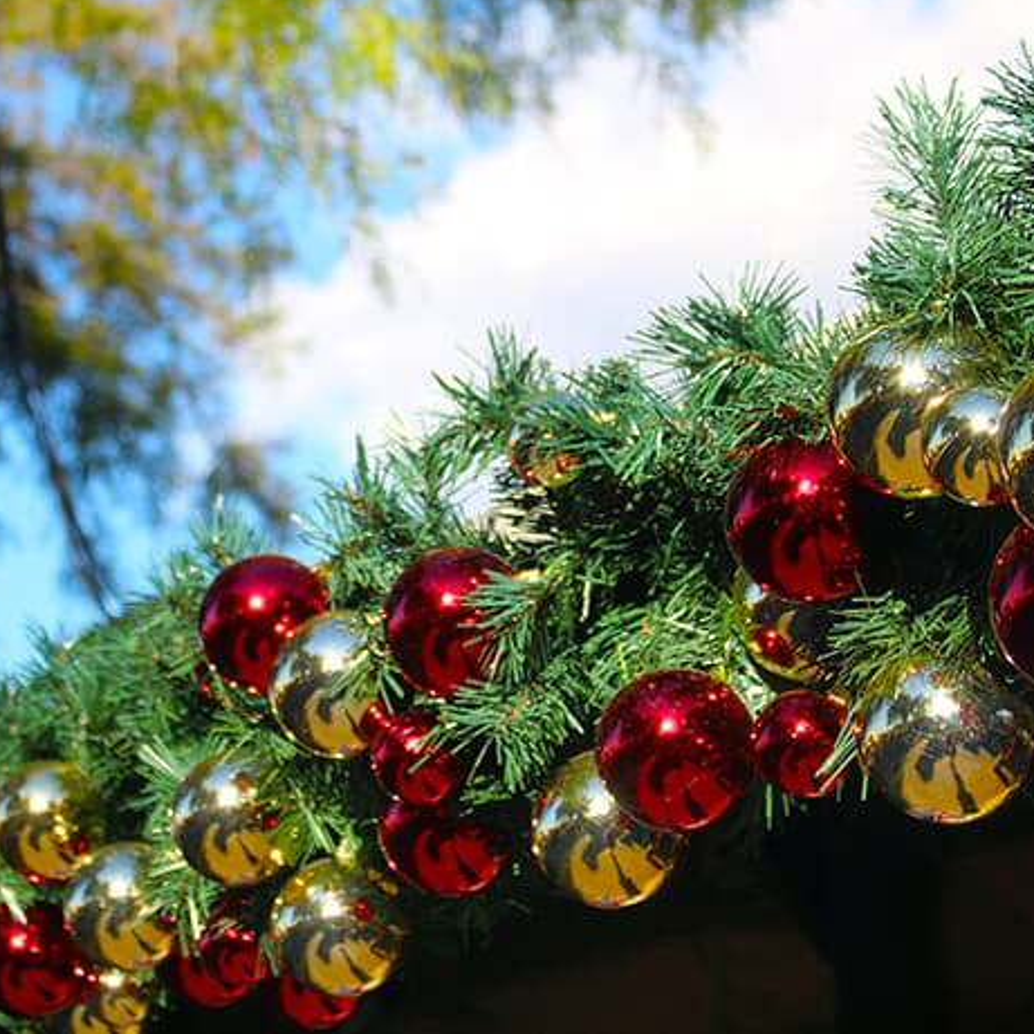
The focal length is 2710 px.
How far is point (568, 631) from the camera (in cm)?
141.2
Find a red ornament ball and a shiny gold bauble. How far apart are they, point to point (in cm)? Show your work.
Red ornament ball: at (676, 748), depth ≈ 129.8 cm
Shiny gold bauble: at (945, 741), depth ≈ 122.9 cm
Gap across the image ≈ 11.5 cm
Depth gap = 129.8 - 122.9 = 6.9 cm
Total distance = √(gap across the image² + depth gap²) = √(11.5² + 6.9²) = 13.4 cm
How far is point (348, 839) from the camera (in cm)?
157.3
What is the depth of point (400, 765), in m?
1.44
